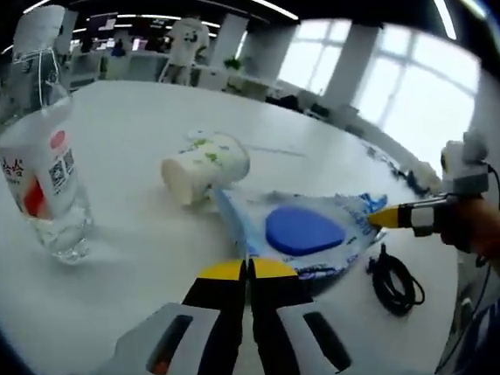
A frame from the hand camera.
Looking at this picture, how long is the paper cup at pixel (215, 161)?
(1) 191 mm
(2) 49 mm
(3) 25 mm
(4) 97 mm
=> (4)
